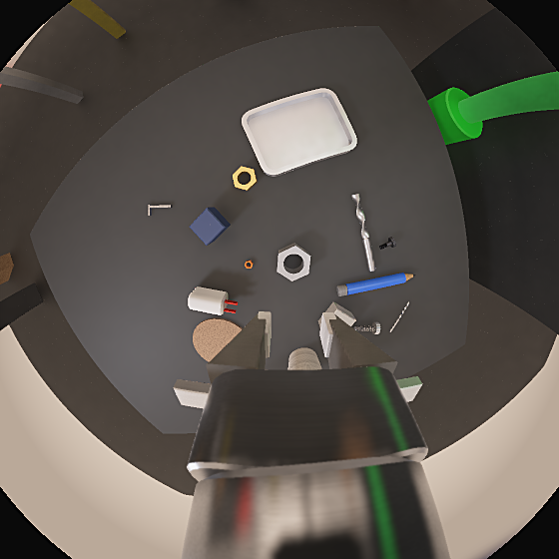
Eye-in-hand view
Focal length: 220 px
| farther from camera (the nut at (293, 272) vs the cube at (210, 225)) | the nut |
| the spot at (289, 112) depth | 21 centimeters |
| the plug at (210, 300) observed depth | 26 centimeters |
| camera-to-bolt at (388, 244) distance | 26 centimeters |
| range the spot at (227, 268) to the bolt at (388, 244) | 22 centimeters |
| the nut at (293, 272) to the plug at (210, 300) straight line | 11 centimeters |
